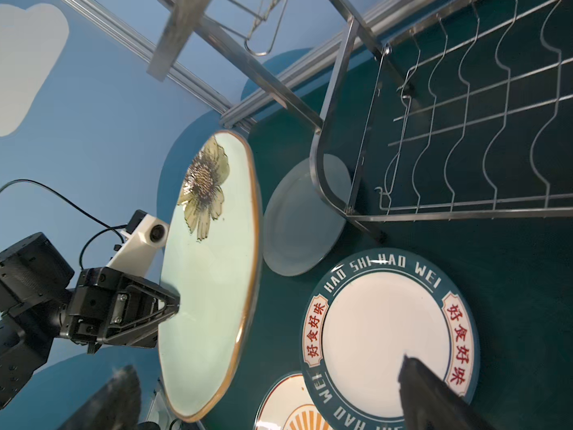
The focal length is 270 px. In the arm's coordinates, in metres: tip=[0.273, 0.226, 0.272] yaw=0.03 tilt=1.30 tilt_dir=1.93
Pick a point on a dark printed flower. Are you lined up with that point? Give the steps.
Dark printed flower: at (202, 197)
Spot straight below the gripper: (497, 419)
Gap right in the picture ≈ -0.097 m
Gap up in the picture ≈ 0.160 m
Picture right, in the arm's axes = (cos(yaw), sin(yaw)) = (cos(0.03), sin(0.03)) = (1.000, 0.030)
Picture up, in the arm's axes = (-sin(yaw), cos(yaw)) = (-0.030, 1.000)
Move = gap right · picture right + gap up · picture up = -0.097 · (1.000, 0.030) + 0.160 · (-0.030, 1.000) = (-0.102, 0.157) m
Goal = tip + move = (0.273, 0.226) + (-0.102, 0.157) = (0.171, 0.383) m
Distance to move = √((-0.102)² + 0.157²) = 0.187 m
Lined up (within 0.02 m)? 0.187 ≥ 0.02, so no
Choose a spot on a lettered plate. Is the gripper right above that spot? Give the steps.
Lettered plate: at (387, 308)
Spot straight below the gripper: (497, 419)
Gap right in the picture ≈ -0.059 m
Gap up in the picture ≈ 0.108 m
Picture right, in the arm's axes = (cos(yaw), sin(yaw)) = (cos(0.03), sin(0.03)) = (1.000, 0.030)
Picture up, in the arm's axes = (-sin(yaw), cos(yaw)) = (-0.030, 1.000)
Move = gap right · picture right + gap up · picture up = -0.059 · (1.000, 0.030) + 0.108 · (-0.030, 1.000) = (-0.062, 0.106) m
Goal = tip + move = (0.273, 0.226) + (-0.062, 0.106) = (0.211, 0.332) m
Distance to move = √((-0.062)² + 0.106²) = 0.123 m
Lined up (within 0.02 m)? 0.123 ≥ 0.02, so no
